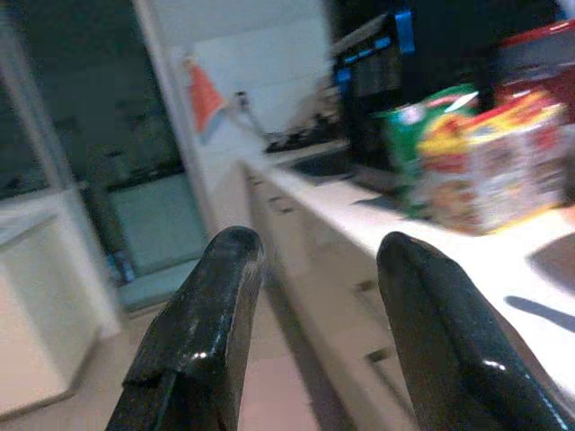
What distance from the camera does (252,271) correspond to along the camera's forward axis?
3.38 inches

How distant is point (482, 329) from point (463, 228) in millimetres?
420

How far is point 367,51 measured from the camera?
2.078 feet

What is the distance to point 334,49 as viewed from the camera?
73.6 cm

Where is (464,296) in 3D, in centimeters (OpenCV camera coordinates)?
(3.2, 1.5, 6.7)

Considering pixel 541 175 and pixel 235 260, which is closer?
pixel 235 260

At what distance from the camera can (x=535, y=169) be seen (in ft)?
1.406

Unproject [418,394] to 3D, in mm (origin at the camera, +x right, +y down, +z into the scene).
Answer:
(28, 39, 80)

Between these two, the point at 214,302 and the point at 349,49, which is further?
the point at 349,49

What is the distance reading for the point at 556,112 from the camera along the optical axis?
1.413 feet

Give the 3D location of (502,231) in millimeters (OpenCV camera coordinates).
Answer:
(248, 17, 428)

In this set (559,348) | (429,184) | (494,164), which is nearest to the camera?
(559,348)

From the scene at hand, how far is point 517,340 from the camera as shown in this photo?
0.202ft

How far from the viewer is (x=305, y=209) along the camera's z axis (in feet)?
2.487

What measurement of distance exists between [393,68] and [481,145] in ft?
0.759

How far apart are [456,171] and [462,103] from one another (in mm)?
135

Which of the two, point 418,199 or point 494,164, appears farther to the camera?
point 418,199

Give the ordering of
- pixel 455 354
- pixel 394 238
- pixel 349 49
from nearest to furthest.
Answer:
pixel 455 354 < pixel 394 238 < pixel 349 49

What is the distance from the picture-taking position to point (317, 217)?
682 millimetres

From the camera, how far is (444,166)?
430 mm

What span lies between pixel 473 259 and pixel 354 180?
1.510 feet
